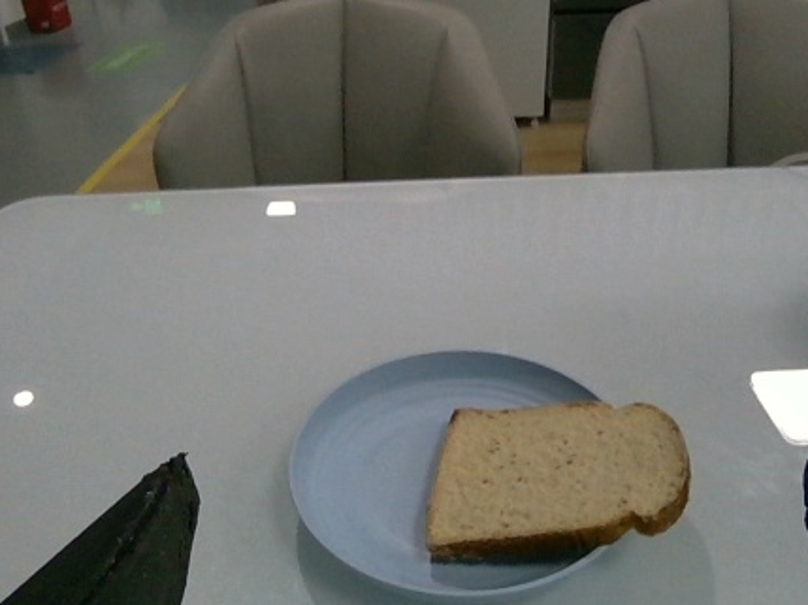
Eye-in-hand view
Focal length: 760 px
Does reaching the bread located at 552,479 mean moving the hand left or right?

right

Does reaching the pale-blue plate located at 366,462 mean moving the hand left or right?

left

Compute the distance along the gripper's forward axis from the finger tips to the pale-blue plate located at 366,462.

approx. 26.9 centimeters

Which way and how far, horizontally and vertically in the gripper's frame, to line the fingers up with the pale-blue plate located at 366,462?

3.5 centimeters left, then 25.1 centimeters down

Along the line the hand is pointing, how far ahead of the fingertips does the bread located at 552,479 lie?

approx. 22.0 centimeters

